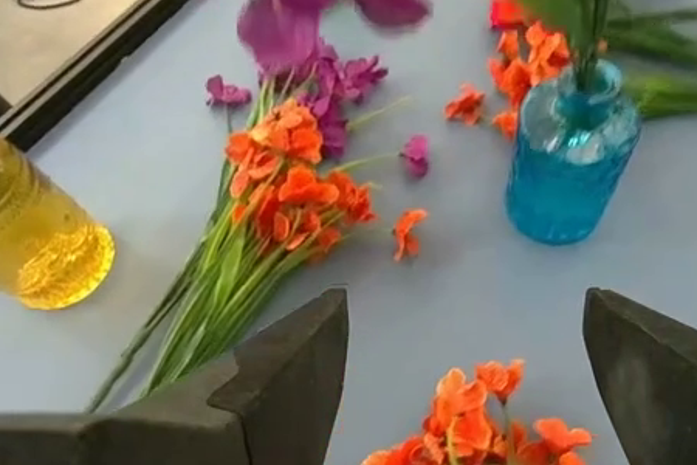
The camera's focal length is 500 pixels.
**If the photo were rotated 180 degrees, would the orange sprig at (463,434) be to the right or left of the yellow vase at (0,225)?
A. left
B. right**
A

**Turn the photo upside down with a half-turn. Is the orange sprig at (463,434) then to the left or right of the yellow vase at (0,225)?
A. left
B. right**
A

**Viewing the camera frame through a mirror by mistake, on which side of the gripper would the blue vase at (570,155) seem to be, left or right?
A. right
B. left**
B

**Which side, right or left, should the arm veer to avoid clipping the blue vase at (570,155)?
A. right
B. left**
B

